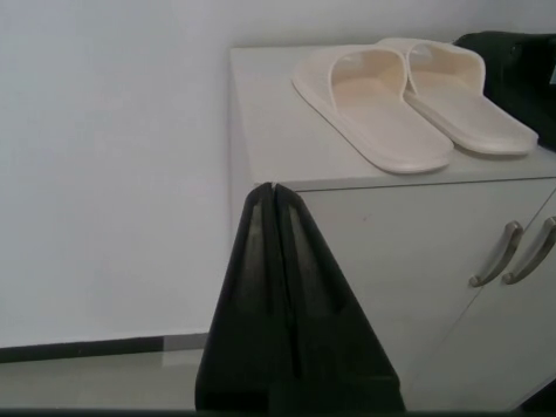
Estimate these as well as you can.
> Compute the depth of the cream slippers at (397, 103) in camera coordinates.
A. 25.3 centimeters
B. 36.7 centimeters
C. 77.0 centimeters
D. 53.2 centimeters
B
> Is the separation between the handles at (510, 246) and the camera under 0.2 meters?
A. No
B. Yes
A
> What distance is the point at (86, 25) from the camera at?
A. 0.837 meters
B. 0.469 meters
B
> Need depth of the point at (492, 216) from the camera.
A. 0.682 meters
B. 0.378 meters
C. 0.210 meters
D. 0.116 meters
B
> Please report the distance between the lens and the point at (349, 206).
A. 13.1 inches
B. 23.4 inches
A
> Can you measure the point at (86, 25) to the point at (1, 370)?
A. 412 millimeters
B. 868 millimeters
B
